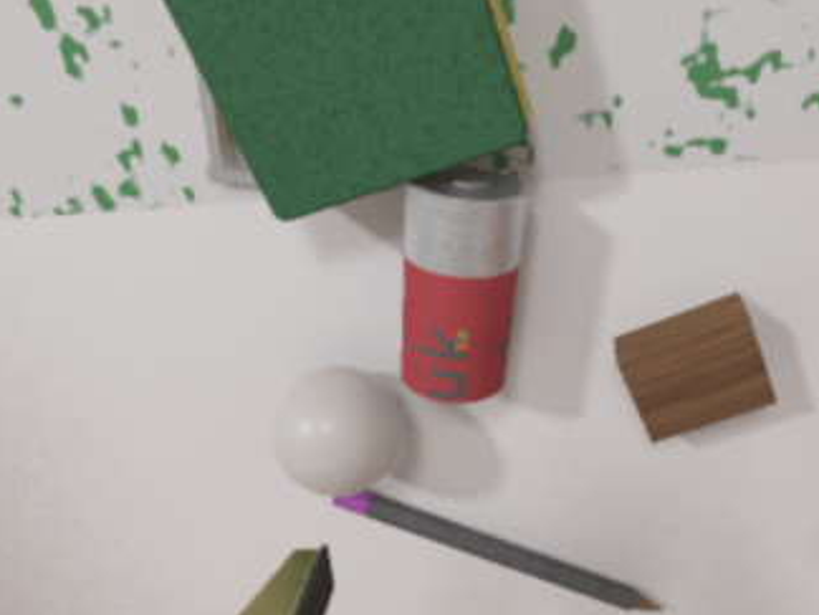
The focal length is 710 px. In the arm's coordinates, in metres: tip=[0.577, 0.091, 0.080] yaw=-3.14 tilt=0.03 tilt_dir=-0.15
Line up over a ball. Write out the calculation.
Ball: at (337, 431)
Going straight down, the gripper lands at: (582, 279)
Error right in the picture ≈ -0.072 m
Error up in the picture ≈ -0.036 m
Picture right, in the arm's axes = (cos(yaw), sin(yaw)) = (cos(-3.14), sin(-3.14)) = (-1.000, -0.002)
Picture up, in the arm's axes = (-sin(yaw), cos(yaw)) = (0.002, -1.000)
Move = error right · picture right + error up · picture up = -0.072 · (-1.000, -0.002) + (-0.036) · (0.002, -1.000) = (0.072, 0.036) m
New position = tip + move = (0.577, 0.091) + (0.072, 0.036) = (0.649, 0.127) m
Distance to move = √(0.072² + 0.036²) = 0.080 m
Already lined up (within 0.02 m)? 0.080 ≥ 0.02, so no
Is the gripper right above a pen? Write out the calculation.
Pen: at (494, 550)
Going straight down, the gripper lands at: (582, 279)
Error right in the picture ≈ -0.027 m
Error up in the picture ≈ -0.109 m
Picture right, in the arm's axes = (cos(yaw), sin(yaw)) = (cos(-3.14), sin(-3.14)) = (-1.000, -0.002)
Picture up, in the arm's axes = (-sin(yaw), cos(yaw)) = (0.002, -1.000)
Move = error right · picture right + error up · picture up = -0.027 · (-1.000, -0.002) + (-0.109) · (0.002, -1.000) = (0.027, 0.109) m
New position = tip + move = (0.577, 0.091) + (0.027, 0.109) = (0.604, 0.200) m
Distance to move = √(0.027² + 0.109²) = 0.112 m
Lined up (within 0.02 m)? 0.112 ≥ 0.02, so no
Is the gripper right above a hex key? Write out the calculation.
Hex key: at (221, 142)
Going straight down, the gripper lands at: (582, 279)
Error right in the picture ≈ -0.105 m
Error up in the picture ≈ 0.039 m
Picture right, in the arm's axes = (cos(yaw), sin(yaw)) = (cos(-3.14), sin(-3.14)) = (-1.000, -0.002)
Picture up, in the arm's axes = (-sin(yaw), cos(yaw)) = (0.002, -1.000)
Move = error right · picture right + error up · picture up = -0.105 · (-1.000, -0.002) + 0.039 · (0.002, -1.000) = (0.105, -0.039) m
New position = tip + move = (0.577, 0.091) + (0.105, -0.039) = (0.682, 0.052) m
Distance to move = √(0.105² + (-0.039)²) = 0.112 m
Lined up (within 0.02 m)? 0.112 ≥ 0.02, so no
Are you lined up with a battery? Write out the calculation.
Battery: at (461, 282)
Going straight down, the gripper lands at: (582, 279)
Error right in the picture ≈ -0.034 m
Error up in the picture ≈ 0.012 m
Picture right, in the arm's axes = (cos(yaw), sin(yaw)) = (cos(-3.14), sin(-3.14)) = (-1.000, -0.002)
Picture up, in the arm's axes = (-sin(yaw), cos(yaw)) = (0.002, -1.000)
Move = error right · picture right + error up · picture up = -0.034 · (-1.000, -0.002) + 0.012 · (0.002, -1.000) = (0.034, -0.012) m
New position = tip + move = (0.577, 0.091) + (0.034, -0.012) = (0.611, 0.079) m
Distance to move = √(0.034² + (-0.012)²) = 0.036 m
Lined up (within 0.02 m)? 0.036 ≥ 0.02, so no
